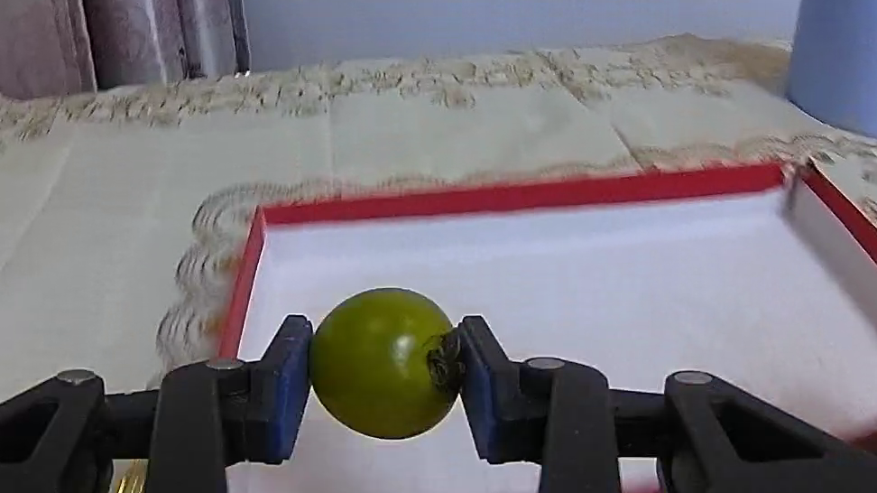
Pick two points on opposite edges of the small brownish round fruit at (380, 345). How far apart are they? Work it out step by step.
Real size ≈ 3.2 cm
Opposite edges: (378, 288), (384, 438)
Size in the image = √((384 - 378)² + (438 - 288)²) = 150 px
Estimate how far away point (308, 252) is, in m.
0.349
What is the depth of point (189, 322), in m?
0.314
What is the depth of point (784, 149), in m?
0.444
